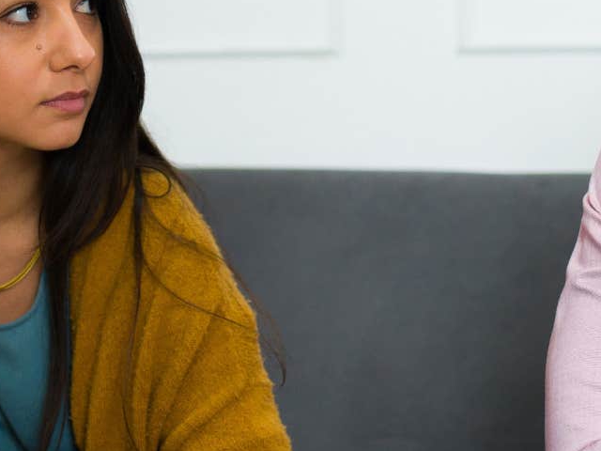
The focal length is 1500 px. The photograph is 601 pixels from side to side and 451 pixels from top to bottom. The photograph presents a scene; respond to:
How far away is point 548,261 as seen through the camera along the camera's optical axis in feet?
6.60

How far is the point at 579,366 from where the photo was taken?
55.3 inches

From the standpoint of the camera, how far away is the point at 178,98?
2.53 m

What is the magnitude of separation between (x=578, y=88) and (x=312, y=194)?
0.48m

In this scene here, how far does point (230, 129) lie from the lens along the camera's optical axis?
251 cm

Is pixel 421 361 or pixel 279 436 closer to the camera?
pixel 279 436

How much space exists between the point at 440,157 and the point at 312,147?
0.22 m

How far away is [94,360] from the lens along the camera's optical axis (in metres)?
1.57

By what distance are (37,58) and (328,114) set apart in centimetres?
100

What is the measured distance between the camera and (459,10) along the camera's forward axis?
2357 mm

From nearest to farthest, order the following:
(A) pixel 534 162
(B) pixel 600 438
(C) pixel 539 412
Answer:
(B) pixel 600 438 < (C) pixel 539 412 < (A) pixel 534 162

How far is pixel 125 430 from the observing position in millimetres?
1581

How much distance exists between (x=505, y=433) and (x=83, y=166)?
0.71m

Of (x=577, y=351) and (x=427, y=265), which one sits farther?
(x=427, y=265)

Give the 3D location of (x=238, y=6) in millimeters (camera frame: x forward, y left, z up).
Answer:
(2488, 101, 360)

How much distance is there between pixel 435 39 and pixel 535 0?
0.56ft

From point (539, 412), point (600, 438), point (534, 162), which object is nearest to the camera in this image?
point (600, 438)

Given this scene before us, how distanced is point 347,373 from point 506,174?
0.36 m

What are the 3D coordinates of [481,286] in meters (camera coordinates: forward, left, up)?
(2.04, -0.25, -0.08)

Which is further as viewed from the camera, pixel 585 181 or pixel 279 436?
pixel 585 181

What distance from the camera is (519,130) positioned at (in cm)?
236

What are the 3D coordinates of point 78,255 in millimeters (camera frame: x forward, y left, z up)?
(1582, 228, -30)

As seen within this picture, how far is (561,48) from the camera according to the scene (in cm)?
231
